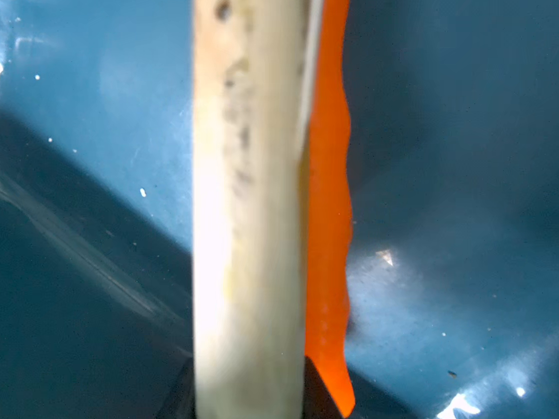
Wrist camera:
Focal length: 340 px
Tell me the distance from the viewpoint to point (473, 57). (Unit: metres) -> 0.087
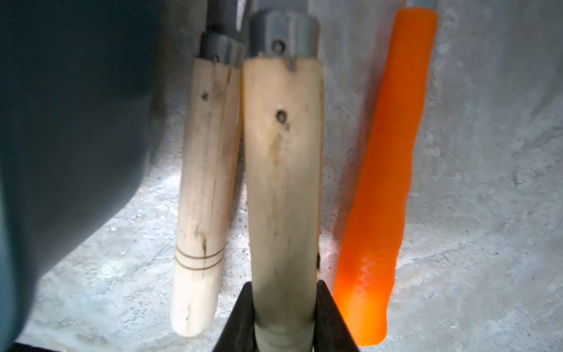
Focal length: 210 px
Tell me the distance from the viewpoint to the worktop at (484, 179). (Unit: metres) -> 0.102
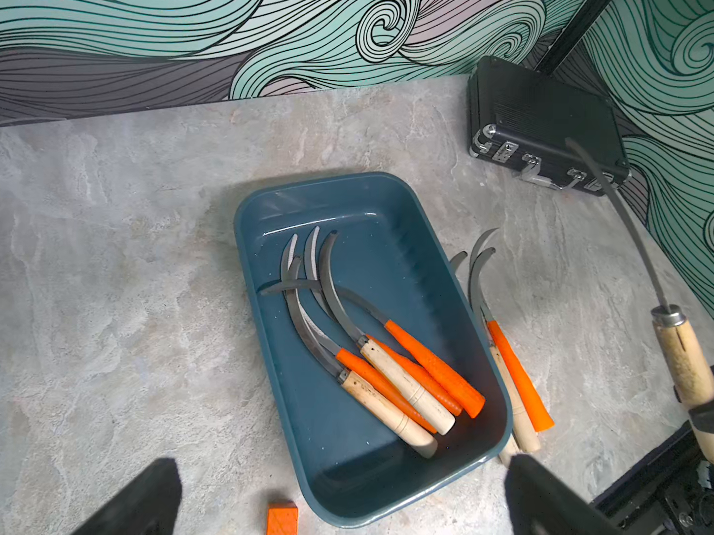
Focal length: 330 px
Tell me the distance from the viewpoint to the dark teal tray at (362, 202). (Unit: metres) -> 0.490
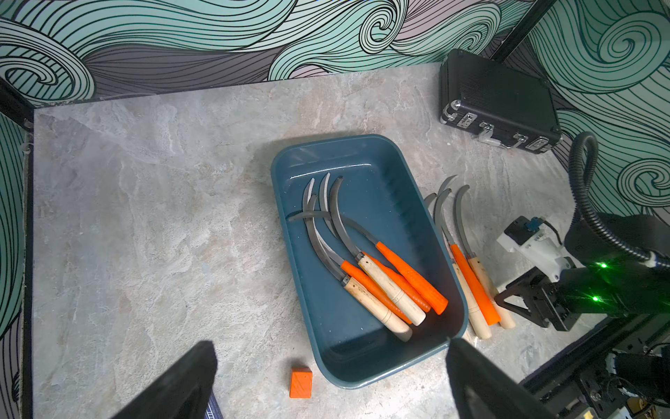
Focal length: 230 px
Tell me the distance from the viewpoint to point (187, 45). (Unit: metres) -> 0.432
